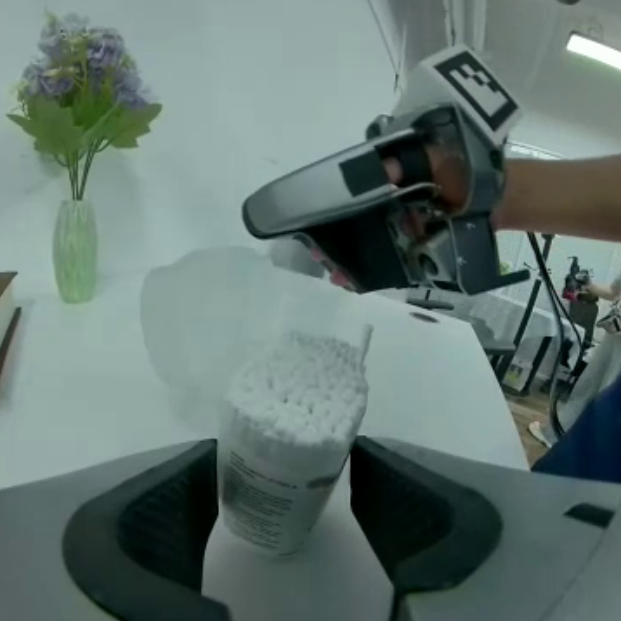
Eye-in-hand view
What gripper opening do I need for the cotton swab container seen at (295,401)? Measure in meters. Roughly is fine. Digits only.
0.04
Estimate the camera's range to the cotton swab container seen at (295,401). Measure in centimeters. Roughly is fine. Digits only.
7
